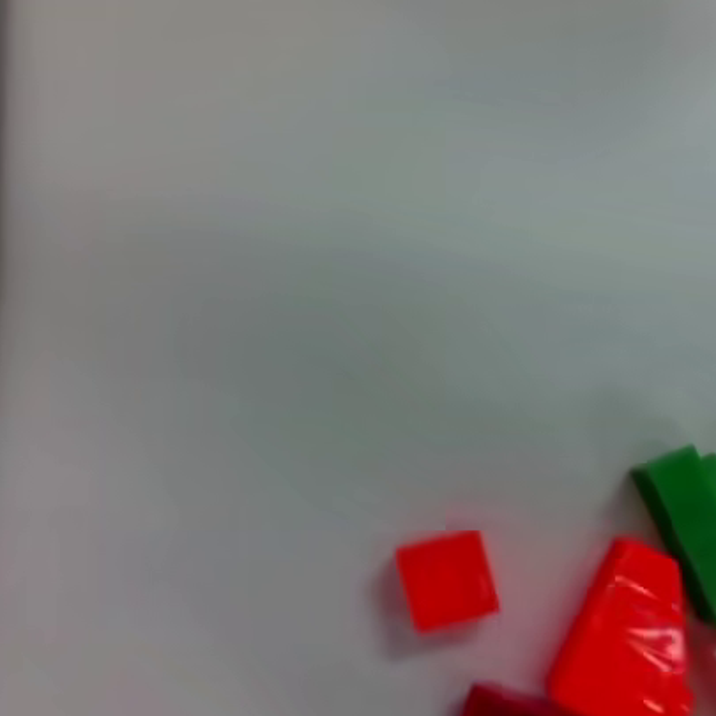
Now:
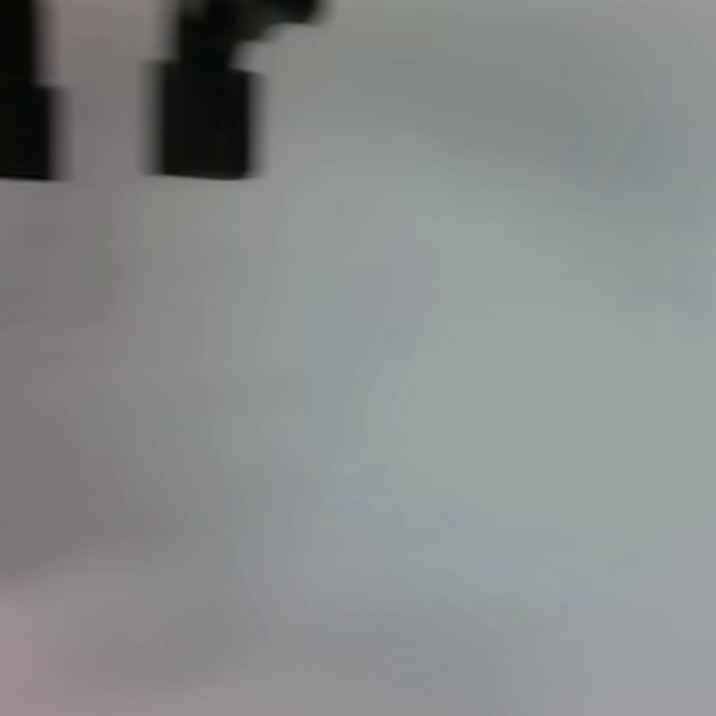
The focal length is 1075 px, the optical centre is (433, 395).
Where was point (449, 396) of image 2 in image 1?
out of view
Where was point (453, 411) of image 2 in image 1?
out of view
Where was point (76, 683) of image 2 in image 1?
[313, 8]
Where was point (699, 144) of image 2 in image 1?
out of view
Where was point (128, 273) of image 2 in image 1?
out of view
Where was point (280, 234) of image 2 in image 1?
out of view
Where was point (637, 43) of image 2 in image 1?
out of view
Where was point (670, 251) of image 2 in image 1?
out of view
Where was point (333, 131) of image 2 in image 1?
out of view
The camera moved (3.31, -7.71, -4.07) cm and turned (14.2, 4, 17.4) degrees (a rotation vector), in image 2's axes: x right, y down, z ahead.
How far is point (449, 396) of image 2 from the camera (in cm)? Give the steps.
Same point in image 1: out of view, so can't triangulate
Depth ≈ 27.9 cm
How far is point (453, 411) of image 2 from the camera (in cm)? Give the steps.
Same point in image 1: out of view, so can't triangulate
Depth ≈ 27.7 cm
